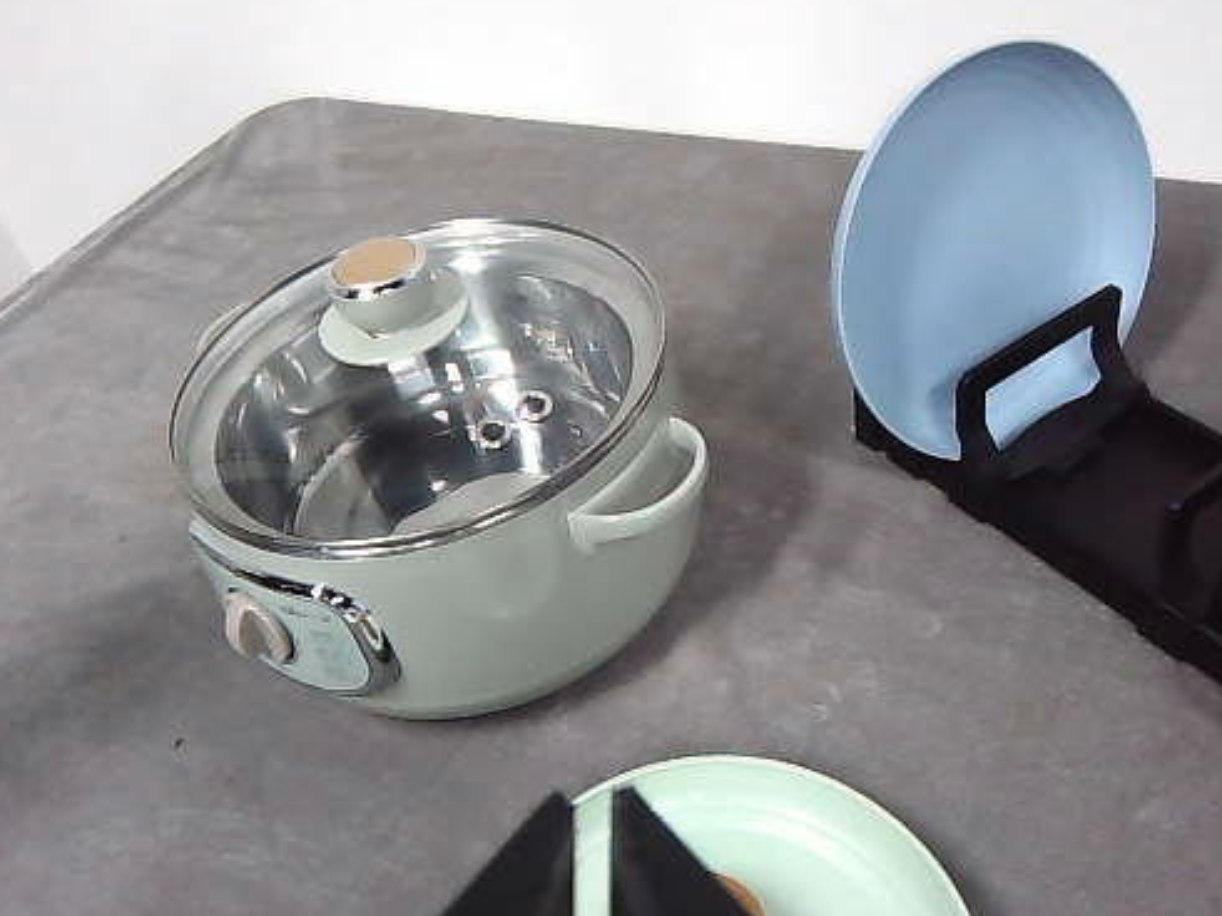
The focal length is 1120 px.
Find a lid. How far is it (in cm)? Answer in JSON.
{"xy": [322, 389], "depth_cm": 57.7}
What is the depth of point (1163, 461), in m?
0.575
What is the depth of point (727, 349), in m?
0.718
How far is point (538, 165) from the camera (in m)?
0.931
